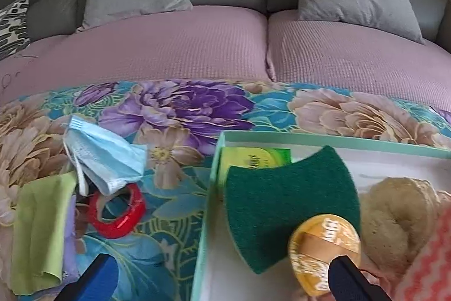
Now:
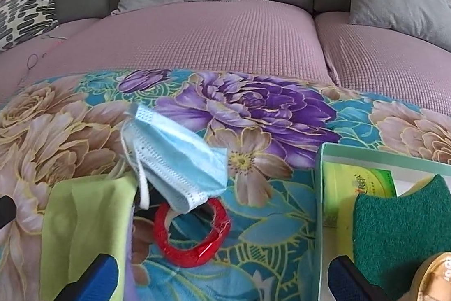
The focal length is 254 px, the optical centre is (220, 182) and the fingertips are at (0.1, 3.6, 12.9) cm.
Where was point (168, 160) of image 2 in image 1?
[99, 157]
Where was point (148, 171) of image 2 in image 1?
[84, 166]
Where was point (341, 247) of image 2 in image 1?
[226, 215]
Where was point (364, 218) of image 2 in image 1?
[233, 187]
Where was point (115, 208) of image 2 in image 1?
[59, 196]
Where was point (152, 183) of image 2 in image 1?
[88, 175]
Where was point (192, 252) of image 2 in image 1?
[113, 225]
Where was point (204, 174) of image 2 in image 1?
[124, 165]
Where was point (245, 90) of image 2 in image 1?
[176, 94]
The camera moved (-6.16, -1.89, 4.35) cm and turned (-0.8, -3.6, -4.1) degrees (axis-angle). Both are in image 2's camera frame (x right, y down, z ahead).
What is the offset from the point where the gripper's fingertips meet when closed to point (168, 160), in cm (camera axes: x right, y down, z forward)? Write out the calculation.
Match in image 1: (99, 157)
Lens distortion: too large to triangulate
Estimated depth: about 17.5 cm
Right of the camera = (x - centre x) * depth / focal length = (168 - 220) * 17.5 / 254 = -3.6 cm
Down from the camera = (y - centre y) * depth / focal length = (160 - 182) * 17.5 / 254 = -1.5 cm
From the fingertips = (right, down, depth) - fingertips = (-3.6, -1.5, 17.5) - (0.1, 3.6, 12.9) = (-3.7, -5.1, 4.6) cm
Between the fingers? no
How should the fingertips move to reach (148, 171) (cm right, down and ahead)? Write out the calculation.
Match in image 1: (84, 166)
Lens distortion: too large to triangulate
Estimated depth: about 17.7 cm
Right of the camera: about -5.2 cm
Down from the camera: about -0.8 cm
From the fingertips = (right, down, depth) - fingertips = (-5.2, -0.8, 17.7) - (0.1, 3.6, 12.9) = (-5.3, -4.4, 4.8) cm
Between the fingers? no
